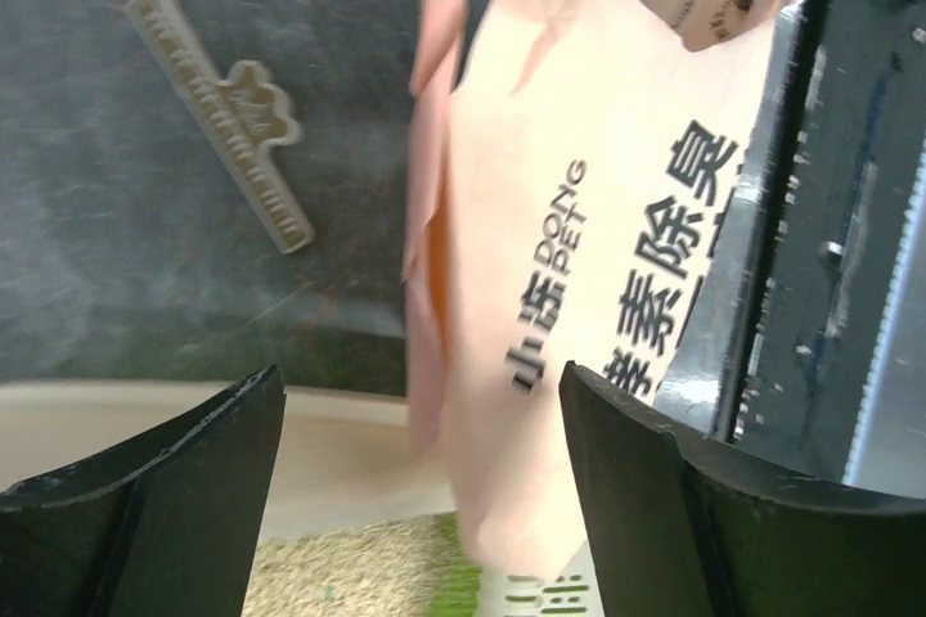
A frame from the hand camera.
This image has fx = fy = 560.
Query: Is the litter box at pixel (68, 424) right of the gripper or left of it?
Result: left
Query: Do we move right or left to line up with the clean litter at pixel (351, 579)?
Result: left
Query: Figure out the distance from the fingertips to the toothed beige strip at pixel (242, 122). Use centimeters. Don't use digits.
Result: twenty-two centimetres
